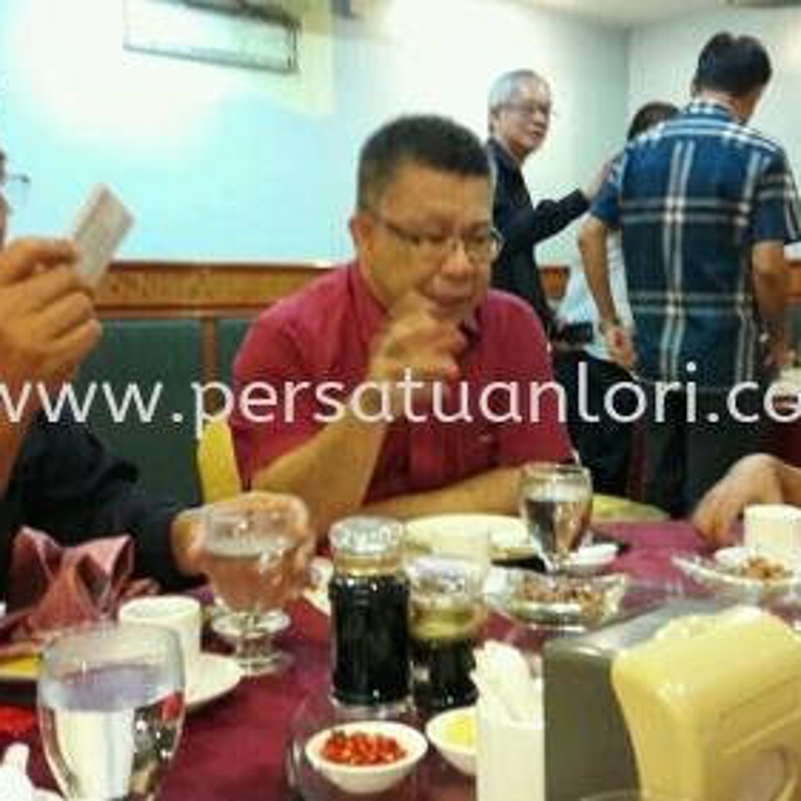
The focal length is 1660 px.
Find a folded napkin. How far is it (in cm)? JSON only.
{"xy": [58, 591], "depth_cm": 156.9}
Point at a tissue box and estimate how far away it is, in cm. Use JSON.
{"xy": [682, 705], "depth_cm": 101.6}
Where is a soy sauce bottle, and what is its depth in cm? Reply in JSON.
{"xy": [369, 617], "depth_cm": 138.3}
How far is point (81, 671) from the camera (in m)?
1.198
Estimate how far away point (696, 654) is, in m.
1.045
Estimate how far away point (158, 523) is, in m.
1.852
